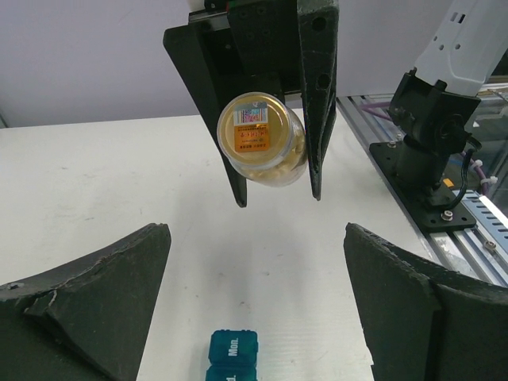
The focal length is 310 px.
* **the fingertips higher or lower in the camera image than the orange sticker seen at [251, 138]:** lower
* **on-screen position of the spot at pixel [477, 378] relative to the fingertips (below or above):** below
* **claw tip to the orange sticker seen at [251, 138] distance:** 4.8 centimetres
